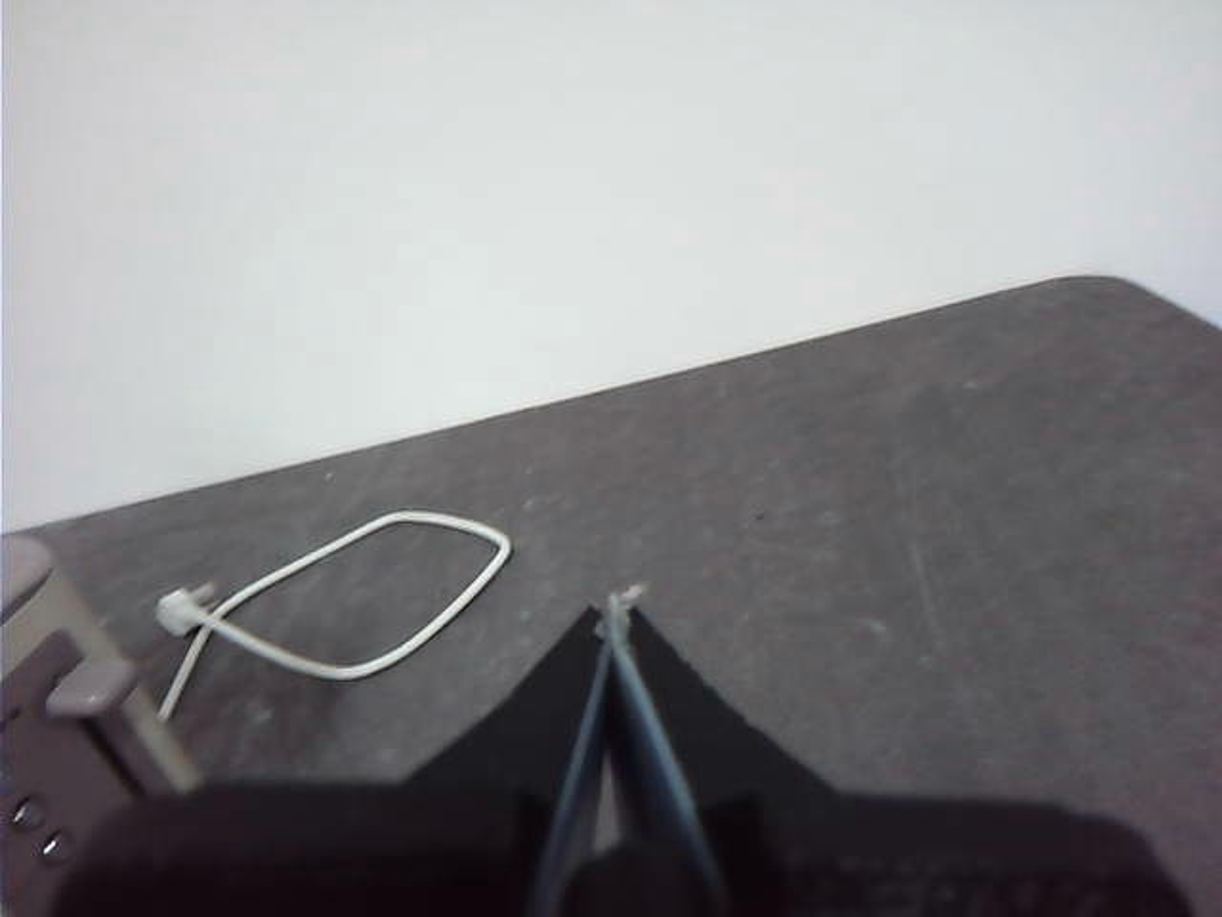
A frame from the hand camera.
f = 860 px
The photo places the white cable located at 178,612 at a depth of 61.3 cm.
